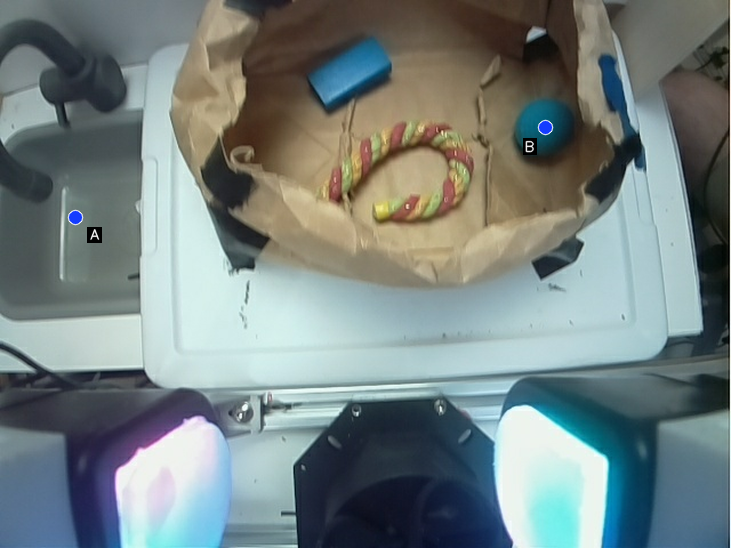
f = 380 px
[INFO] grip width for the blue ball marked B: 41 mm
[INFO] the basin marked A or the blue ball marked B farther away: The basin
